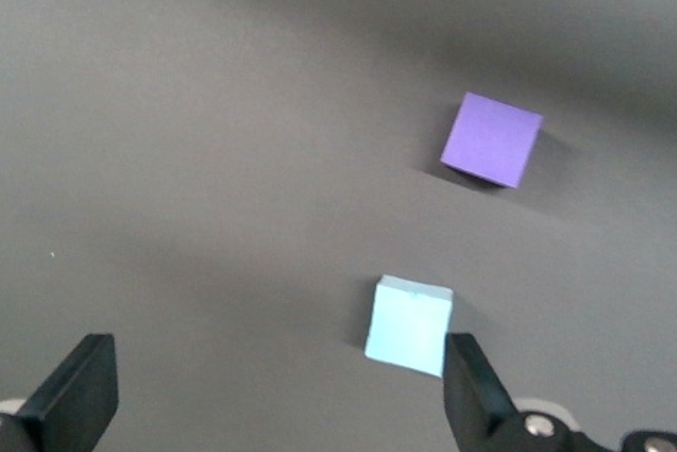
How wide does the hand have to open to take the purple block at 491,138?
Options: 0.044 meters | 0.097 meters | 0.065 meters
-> 0.065 meters
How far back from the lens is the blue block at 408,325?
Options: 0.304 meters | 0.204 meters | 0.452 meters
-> 0.452 meters
